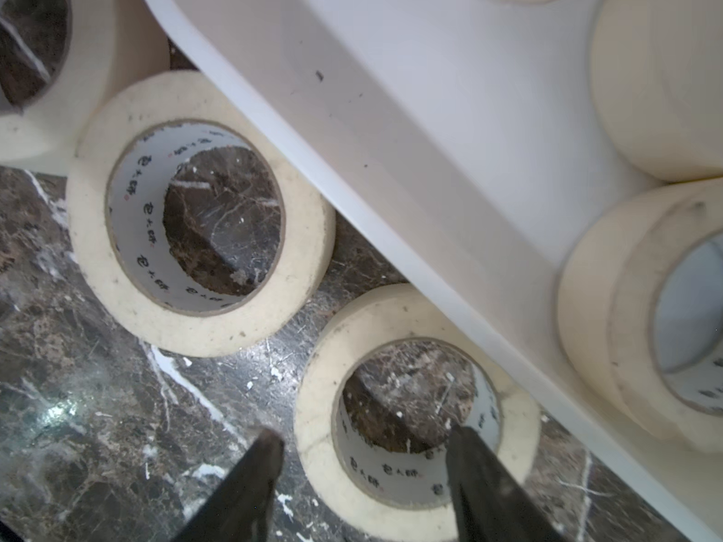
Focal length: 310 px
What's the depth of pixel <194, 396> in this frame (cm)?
Around 18.6 cm.

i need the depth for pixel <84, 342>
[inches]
Estimated at 7.3 in.

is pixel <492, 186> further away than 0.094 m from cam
Yes.

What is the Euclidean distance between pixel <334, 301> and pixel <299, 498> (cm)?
Looks like 11.9 cm.

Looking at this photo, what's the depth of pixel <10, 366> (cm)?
About 18.8 cm from the camera.

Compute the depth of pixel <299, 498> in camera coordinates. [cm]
Close to 19.2 cm.

